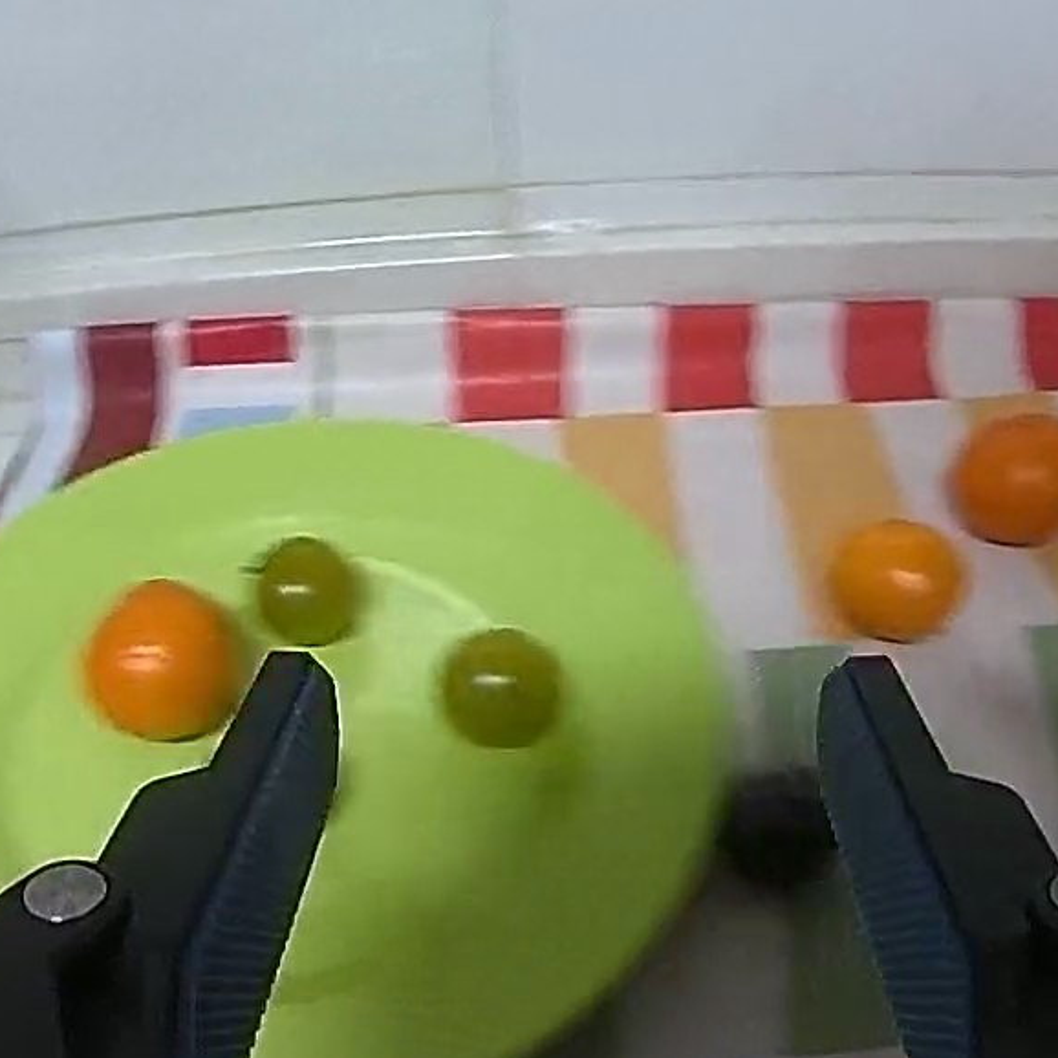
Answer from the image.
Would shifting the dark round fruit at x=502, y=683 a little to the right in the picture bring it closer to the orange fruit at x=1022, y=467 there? yes
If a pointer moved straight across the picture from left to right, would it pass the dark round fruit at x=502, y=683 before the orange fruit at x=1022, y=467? yes
